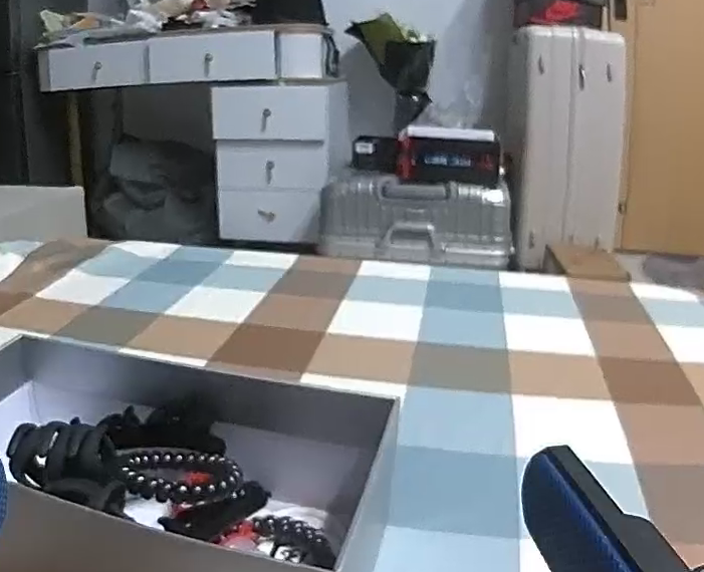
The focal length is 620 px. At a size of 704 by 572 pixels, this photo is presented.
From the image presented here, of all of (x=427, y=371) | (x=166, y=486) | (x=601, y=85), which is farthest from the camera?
(x=601, y=85)

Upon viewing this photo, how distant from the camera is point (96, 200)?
1.982 meters

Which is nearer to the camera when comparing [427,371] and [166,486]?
[166,486]

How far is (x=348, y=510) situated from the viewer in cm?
24.9

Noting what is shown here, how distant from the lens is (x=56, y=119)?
1.920 metres

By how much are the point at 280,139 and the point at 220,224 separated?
38.4 cm

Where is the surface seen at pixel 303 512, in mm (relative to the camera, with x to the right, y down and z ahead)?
(-19, 97, 252)

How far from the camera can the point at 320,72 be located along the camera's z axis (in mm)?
1693

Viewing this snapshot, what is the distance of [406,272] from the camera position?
22.00 inches

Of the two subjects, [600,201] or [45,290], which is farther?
[600,201]

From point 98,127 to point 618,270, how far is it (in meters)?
1.742

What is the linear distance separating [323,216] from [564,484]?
1450 millimetres

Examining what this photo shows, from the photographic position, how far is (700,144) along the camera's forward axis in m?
1.933

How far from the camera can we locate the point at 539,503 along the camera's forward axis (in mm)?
103

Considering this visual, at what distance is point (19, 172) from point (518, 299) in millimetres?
1858

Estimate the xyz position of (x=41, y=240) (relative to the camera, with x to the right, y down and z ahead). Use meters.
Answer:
(-0.337, -0.049, 0.616)

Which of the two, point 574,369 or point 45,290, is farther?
point 45,290

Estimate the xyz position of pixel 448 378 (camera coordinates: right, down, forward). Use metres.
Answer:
(0.060, 0.057, 0.376)

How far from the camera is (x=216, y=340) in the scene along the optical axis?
0.416m

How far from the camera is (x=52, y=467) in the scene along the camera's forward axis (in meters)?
0.213

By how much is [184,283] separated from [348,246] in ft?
3.341

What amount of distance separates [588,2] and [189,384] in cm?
168.2

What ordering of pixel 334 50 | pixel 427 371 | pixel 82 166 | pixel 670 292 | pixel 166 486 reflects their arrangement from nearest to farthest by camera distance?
pixel 166 486 → pixel 427 371 → pixel 670 292 → pixel 334 50 → pixel 82 166
